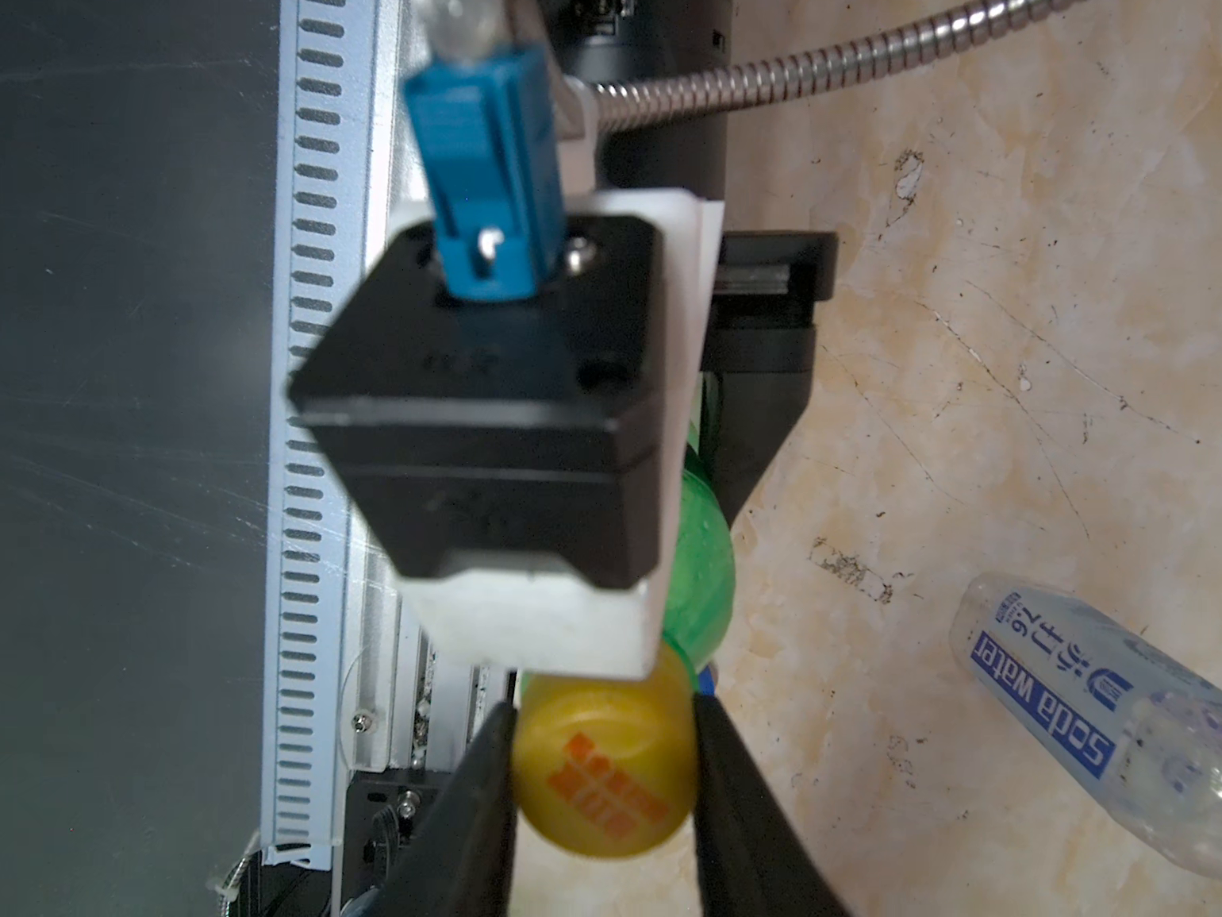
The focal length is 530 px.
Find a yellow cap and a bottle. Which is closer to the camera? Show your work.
Yellow cap: pixel (604, 746), depth ≈ 7.8 cm
Bottle: pixel (1191, 769), depth ≈ 19.1 cm
Compare the depths: 7.8 < 19.1
Closer: yellow cap
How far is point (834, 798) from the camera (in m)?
0.329
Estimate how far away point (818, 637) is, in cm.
30.5
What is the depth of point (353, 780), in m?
0.308
